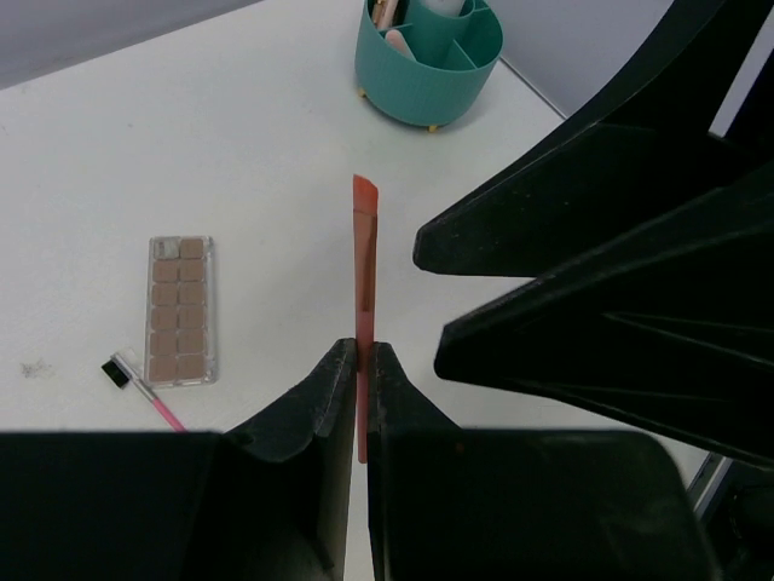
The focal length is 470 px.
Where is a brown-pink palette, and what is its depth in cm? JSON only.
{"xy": [182, 305], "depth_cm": 38.3}
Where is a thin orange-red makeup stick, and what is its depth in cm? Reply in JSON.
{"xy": [367, 194], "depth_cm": 12.0}
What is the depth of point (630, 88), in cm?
11.9
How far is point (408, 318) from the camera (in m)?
0.43
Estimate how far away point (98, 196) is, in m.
0.41
